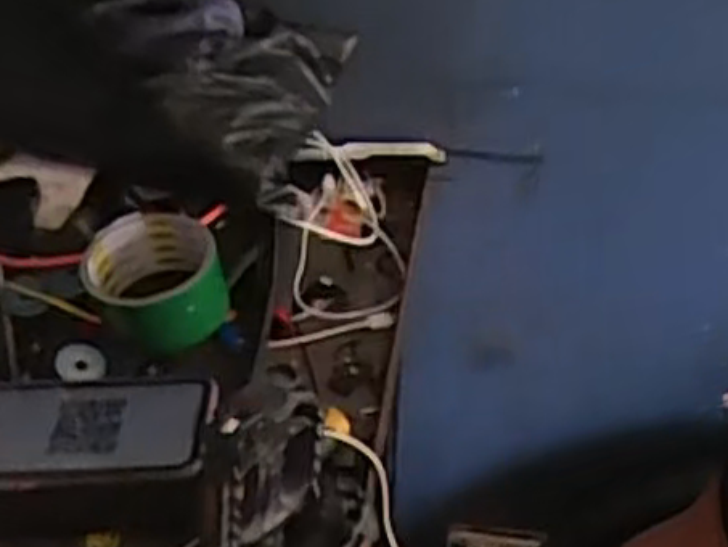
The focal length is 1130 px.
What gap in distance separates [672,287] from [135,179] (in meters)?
0.501

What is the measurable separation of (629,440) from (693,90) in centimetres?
42.8

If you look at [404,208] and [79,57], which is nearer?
[79,57]

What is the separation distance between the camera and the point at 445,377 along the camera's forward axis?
113.0cm

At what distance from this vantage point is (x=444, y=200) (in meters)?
0.998

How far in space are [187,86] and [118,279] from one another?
0.478 feet

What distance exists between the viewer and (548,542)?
1.296 metres

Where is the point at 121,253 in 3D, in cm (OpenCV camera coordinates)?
(-16.4, -1.3, 78.2)

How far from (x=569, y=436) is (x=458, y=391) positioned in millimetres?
131

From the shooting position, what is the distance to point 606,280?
1.059 m

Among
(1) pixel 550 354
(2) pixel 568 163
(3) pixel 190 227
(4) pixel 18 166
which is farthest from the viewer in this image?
(1) pixel 550 354

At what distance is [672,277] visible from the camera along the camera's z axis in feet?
3.433

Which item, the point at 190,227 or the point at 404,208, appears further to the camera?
the point at 404,208

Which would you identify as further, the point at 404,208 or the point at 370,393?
the point at 404,208

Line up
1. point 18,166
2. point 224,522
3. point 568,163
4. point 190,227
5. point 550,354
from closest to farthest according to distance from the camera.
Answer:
point 224,522 < point 190,227 < point 18,166 < point 568,163 < point 550,354

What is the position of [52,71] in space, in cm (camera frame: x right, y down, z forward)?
(-22.0, -14.3, 82.3)

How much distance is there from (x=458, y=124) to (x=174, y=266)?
1.062ft

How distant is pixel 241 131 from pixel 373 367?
0.192 metres

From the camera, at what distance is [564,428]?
3.791 ft

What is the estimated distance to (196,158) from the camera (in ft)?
2.765

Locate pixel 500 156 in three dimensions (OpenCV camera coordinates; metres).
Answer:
(0.118, -0.100, 0.972)

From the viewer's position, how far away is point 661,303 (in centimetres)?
106.7

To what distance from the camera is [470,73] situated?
94.7cm
